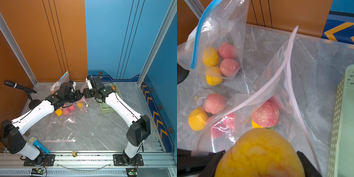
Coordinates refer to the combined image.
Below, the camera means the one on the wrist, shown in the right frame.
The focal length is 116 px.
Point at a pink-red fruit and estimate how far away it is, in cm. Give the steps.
Pixel: (266, 113)
Endpoints: (258, 124), (278, 106)
Span in the image = sqrt((278 - 258)**2 + (124 - 106)**2) = 27 px
True span ~ 5.7 cm
Depth = focal length * true span / span in the image = 116 * 5.7 / 27 = 24.5 cm
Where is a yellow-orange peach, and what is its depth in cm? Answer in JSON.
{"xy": [260, 167], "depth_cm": 6.9}
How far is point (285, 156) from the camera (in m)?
0.074
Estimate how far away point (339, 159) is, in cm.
28.4
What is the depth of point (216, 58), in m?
0.408
